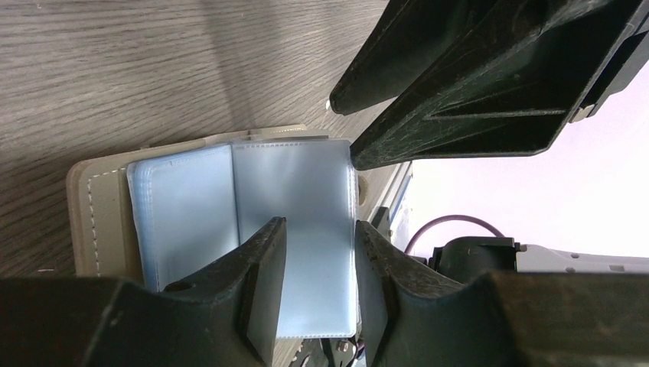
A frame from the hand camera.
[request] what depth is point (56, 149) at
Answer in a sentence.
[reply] I'd say 9.2 cm.
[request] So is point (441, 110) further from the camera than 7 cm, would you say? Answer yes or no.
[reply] Yes
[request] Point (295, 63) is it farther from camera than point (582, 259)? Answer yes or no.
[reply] No
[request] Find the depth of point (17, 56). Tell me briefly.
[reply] Close to 8.3 cm.
